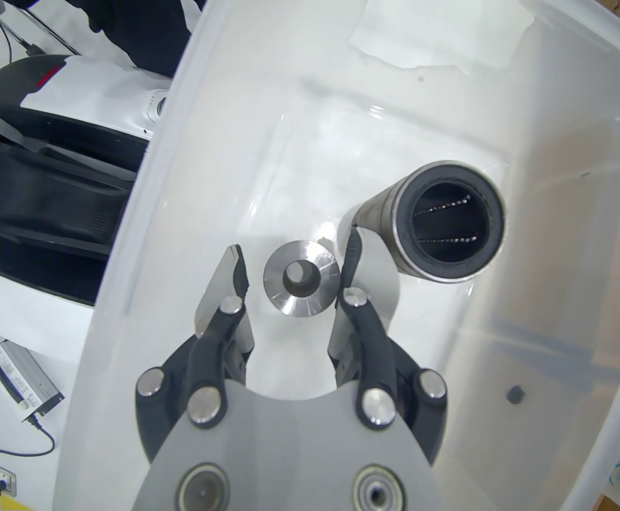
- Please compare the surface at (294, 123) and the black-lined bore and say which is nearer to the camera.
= black-lined bore
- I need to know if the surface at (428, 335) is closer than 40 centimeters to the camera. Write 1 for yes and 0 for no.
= 1
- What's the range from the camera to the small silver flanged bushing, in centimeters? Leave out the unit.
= 11.0
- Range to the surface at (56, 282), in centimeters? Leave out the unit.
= 39.9
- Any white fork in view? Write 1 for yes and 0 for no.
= 0
